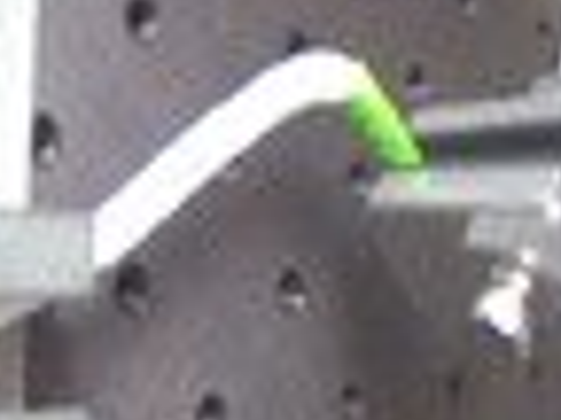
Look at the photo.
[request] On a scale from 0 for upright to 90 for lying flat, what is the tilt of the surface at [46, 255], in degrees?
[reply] Roughly 88 deg.
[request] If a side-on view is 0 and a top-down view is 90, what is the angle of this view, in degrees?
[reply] Roughly 50 deg.
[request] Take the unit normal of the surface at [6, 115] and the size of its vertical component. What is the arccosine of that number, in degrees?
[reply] Roughly 1 deg.
